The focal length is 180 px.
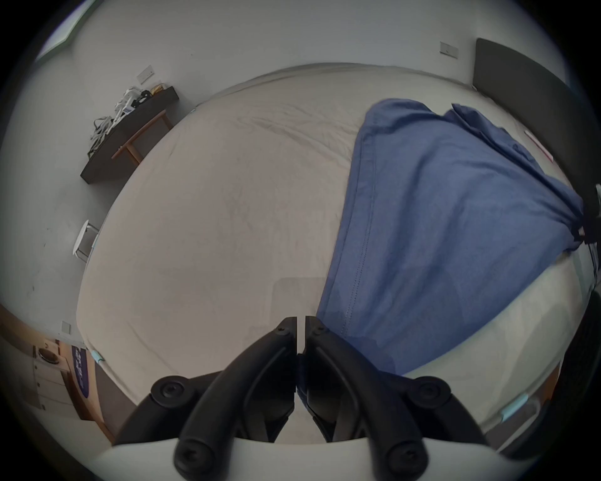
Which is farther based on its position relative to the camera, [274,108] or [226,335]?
[274,108]

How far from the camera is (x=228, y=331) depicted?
0.457 feet

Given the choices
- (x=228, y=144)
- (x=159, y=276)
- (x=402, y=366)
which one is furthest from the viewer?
(x=228, y=144)

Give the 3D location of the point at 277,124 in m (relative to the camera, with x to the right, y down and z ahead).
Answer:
(-0.047, -0.237, 0.311)

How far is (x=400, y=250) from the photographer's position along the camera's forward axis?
0.138 meters

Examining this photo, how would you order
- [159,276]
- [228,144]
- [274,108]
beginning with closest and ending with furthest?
[159,276], [228,144], [274,108]

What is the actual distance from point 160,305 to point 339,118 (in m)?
0.418

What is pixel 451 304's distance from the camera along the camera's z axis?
10.6cm

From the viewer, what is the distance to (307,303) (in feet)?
0.461

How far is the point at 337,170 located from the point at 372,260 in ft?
0.415

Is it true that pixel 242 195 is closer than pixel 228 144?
Yes

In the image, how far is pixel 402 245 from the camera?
14.0 centimetres

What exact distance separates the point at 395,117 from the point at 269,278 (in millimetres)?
326

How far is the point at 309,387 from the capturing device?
0.261 feet

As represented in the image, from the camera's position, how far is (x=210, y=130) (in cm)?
40.1

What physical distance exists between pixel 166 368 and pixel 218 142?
0.419 metres

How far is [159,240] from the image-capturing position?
0.218 meters

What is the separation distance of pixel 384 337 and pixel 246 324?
11.4cm

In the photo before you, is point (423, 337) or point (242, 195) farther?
point (242, 195)

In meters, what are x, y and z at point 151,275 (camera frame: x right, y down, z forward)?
(-0.211, 0.048, 0.190)

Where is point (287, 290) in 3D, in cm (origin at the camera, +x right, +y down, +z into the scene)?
(-1.1, 4.2, 14.9)

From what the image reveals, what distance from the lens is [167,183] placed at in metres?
0.301

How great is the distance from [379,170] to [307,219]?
108mm
